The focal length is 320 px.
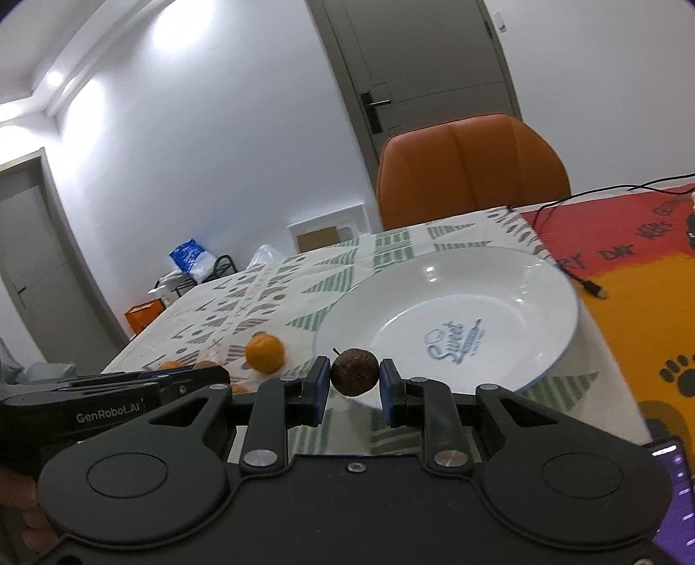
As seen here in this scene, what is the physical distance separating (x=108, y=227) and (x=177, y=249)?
91.9cm

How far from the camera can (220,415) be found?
0.246ft

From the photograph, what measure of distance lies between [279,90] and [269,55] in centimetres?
22.7

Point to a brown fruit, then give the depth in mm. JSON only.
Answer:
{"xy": [354, 372], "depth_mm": 128}

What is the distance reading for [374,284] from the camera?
0.322 metres

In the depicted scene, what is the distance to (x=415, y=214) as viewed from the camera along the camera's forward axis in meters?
0.717

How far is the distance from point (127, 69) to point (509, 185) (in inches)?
96.89

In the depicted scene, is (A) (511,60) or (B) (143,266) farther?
(B) (143,266)

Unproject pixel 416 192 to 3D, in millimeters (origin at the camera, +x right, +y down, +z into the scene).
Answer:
(138, -217, 721)

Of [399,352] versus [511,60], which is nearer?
[399,352]

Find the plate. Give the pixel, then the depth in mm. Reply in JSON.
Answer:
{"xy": [500, 287], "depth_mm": 276}

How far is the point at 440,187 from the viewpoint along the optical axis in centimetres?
73.6

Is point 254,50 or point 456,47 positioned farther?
point 254,50

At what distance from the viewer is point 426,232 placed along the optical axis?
50.0 cm

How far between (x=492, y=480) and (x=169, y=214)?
92.84 inches

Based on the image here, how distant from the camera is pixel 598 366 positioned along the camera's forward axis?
0.169 m

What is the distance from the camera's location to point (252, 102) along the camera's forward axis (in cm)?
154.5

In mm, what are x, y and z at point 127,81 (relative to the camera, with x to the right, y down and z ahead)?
(-1596, -1431, 1482)

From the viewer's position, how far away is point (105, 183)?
73.36 inches
